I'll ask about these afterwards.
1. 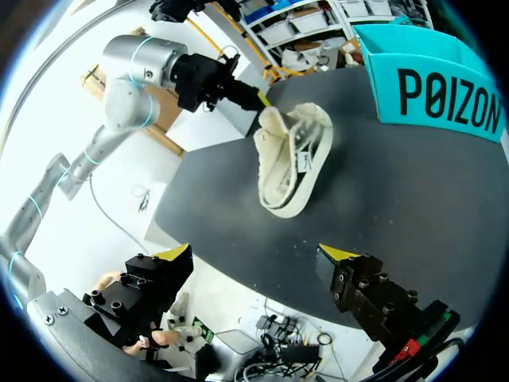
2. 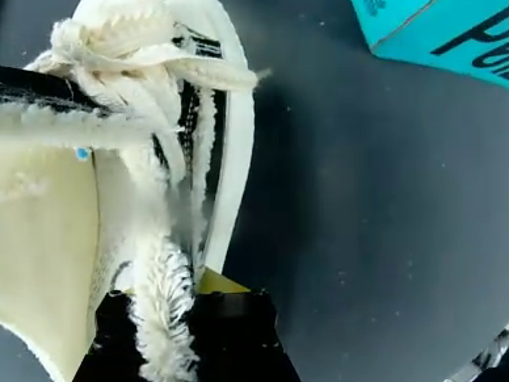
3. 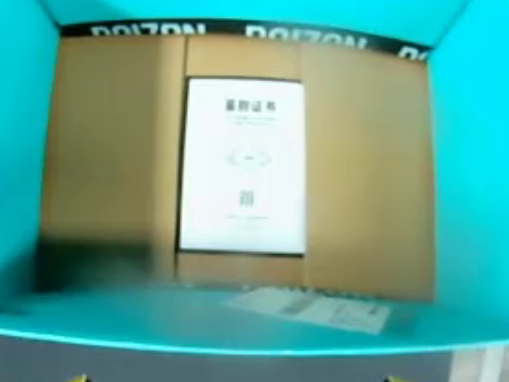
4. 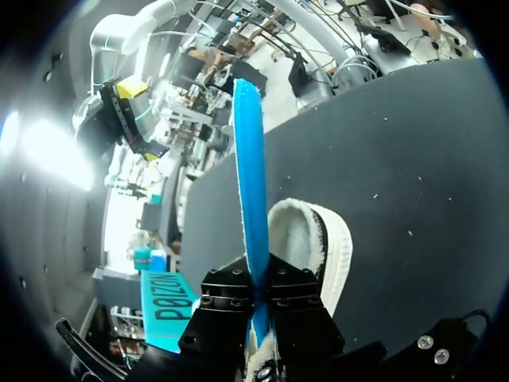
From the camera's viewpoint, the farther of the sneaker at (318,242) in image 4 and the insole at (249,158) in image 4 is the sneaker.
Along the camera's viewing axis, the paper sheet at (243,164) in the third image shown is 353 mm out.
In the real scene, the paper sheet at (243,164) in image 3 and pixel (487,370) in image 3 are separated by 408 mm, point to point.
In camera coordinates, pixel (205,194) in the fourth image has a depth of 451 mm.
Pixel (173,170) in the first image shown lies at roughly 1482 mm from the camera.
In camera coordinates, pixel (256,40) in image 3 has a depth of 368 mm.
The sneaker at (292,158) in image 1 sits 252 mm from the camera.
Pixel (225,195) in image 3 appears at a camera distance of 348 mm.
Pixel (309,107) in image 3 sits 362 mm from the camera.
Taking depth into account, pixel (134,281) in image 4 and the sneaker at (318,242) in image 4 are 1778 mm apart.
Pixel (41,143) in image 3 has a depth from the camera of 339 mm.
